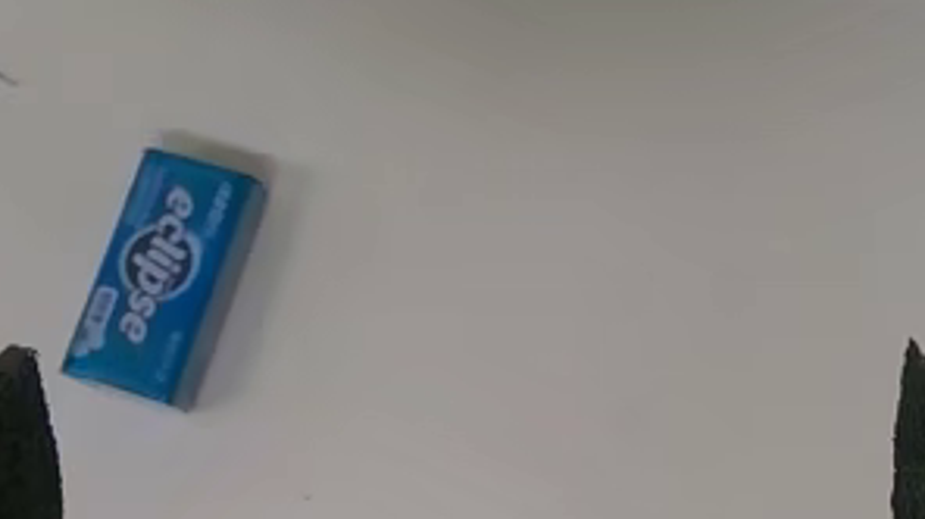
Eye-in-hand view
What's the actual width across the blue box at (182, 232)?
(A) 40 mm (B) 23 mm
A
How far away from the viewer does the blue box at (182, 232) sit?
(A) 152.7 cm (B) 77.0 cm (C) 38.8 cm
C
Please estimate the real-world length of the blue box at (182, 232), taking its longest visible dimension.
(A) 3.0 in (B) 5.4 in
A
